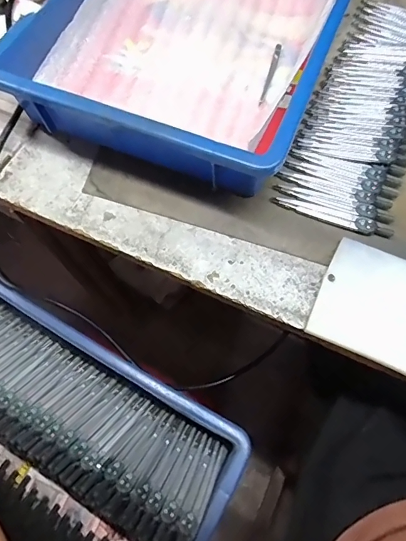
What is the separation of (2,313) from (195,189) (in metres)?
0.28

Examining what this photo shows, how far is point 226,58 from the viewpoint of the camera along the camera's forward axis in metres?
0.43

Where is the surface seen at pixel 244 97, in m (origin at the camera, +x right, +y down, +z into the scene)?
(0.044, -0.185, 0.423)

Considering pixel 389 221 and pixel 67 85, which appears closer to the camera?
pixel 389 221

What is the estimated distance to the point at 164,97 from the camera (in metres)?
0.42

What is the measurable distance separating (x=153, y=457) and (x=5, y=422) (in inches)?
5.73

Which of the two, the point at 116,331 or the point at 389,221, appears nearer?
the point at 389,221

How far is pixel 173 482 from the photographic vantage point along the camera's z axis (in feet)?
1.30

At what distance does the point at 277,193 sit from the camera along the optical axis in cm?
39.3

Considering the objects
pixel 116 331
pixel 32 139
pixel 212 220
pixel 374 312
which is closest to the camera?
pixel 374 312

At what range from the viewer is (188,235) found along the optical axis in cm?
38.3

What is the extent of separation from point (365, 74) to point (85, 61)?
0.31 meters

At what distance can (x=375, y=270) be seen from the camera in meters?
0.36

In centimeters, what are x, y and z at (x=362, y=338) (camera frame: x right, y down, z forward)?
(12.8, 5.3, 33.6)

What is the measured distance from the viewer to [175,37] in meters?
0.45

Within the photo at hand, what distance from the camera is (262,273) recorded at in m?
0.37

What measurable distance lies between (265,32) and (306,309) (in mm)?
328

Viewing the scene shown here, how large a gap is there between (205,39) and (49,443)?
1.464ft

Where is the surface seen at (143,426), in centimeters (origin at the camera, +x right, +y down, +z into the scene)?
(-6.0, 15.5, 43.7)

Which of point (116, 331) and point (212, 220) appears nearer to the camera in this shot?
point (212, 220)

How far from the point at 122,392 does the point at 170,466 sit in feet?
0.30

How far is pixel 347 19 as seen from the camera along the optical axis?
469 millimetres

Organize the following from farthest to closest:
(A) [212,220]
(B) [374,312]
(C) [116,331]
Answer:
(C) [116,331] → (A) [212,220] → (B) [374,312]
